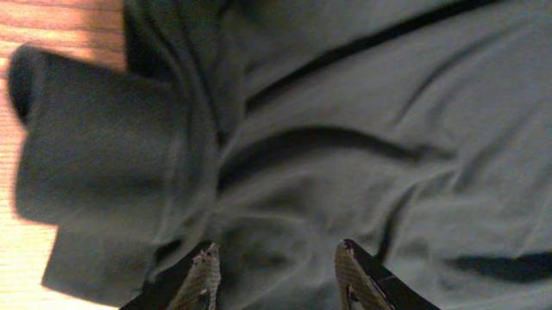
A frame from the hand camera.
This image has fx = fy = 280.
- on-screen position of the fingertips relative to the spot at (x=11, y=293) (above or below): Above.
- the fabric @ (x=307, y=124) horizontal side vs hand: Right.
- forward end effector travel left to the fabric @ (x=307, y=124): 0.122m.
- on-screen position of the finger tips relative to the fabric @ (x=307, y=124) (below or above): Below.
